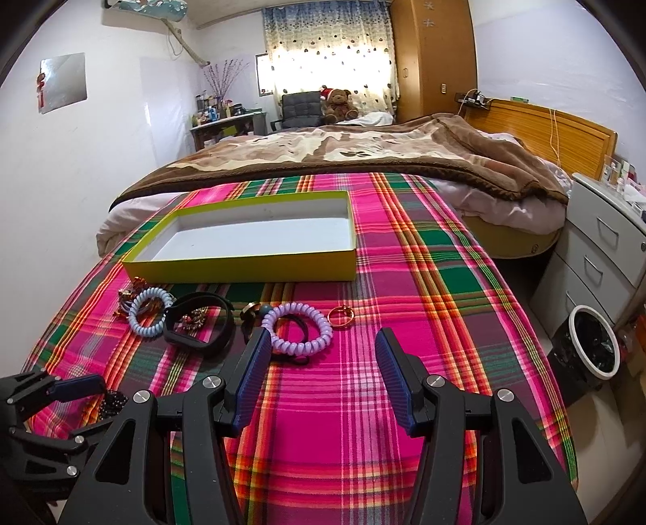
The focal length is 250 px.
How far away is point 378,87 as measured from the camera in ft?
6.764

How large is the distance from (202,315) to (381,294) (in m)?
0.160

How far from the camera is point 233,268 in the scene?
225 mm

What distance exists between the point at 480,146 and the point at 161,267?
122.4 cm

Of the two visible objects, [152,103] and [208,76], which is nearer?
[152,103]

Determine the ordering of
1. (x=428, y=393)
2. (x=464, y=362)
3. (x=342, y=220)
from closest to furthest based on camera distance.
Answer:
(x=428, y=393) → (x=464, y=362) → (x=342, y=220)

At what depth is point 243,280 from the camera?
0.234 metres

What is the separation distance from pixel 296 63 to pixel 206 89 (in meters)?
1.064

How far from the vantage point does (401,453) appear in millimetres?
107

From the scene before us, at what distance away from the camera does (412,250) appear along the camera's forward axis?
258 mm

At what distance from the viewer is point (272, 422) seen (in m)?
0.129

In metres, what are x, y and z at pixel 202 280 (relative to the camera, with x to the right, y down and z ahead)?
(-0.123, 0.009, 0.238)

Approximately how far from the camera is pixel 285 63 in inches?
77.13

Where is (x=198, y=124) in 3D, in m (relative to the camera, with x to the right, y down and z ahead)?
(-1.293, -1.550, 2.064)

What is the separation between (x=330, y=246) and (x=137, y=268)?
0.753 feet

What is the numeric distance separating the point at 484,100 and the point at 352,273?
1.997m

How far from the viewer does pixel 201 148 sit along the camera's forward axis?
221.7cm

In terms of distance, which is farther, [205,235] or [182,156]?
[182,156]

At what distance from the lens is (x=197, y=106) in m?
2.063

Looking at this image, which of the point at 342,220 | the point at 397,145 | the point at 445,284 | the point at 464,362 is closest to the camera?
the point at 464,362

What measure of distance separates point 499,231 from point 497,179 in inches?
6.26

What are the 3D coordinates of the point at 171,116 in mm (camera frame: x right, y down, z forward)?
(-1400, -1446, 1676)

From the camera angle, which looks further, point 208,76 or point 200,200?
point 208,76
